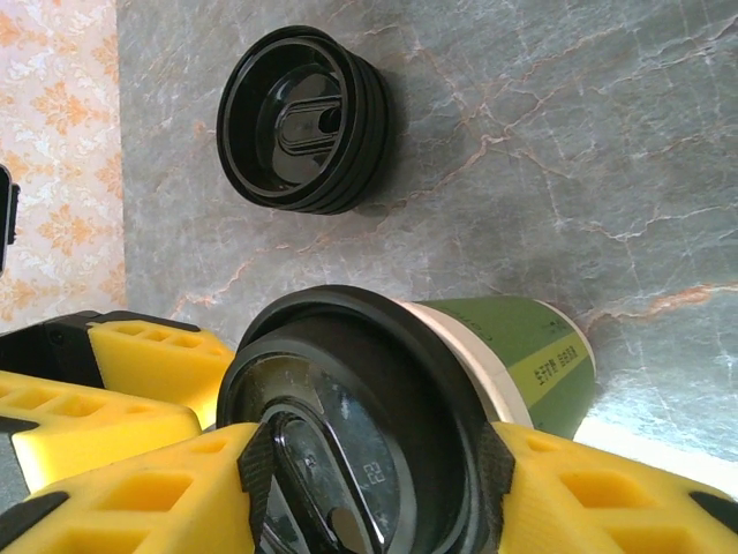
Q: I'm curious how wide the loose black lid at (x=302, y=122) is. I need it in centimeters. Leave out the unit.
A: 9.5
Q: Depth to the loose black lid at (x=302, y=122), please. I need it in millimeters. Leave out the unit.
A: 236
